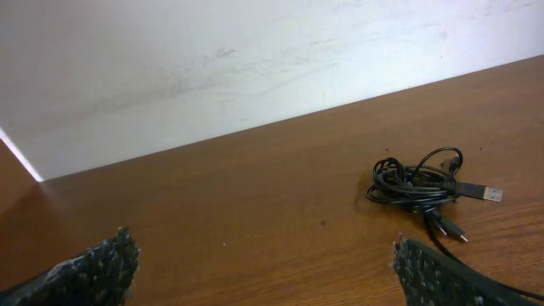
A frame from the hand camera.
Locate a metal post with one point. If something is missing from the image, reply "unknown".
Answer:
unknown
how about pixel (225, 91), is it farther than 100 centimetres from the camera
Answer:
no
Guess how far pixel (189, 90) is from the lens. Answer in a sentence.
Answer:
From the viewpoint of this photo, pixel (189, 90) is 58.8 centimetres away.
Please report the distance between the lens and the silver USB plug at (491, 195). Answer in a sentence. If something is missing from the image, reply "unknown".
Answer:
Along the camera's viewing axis, the silver USB plug at (491, 195) is 31.1 centimetres out.
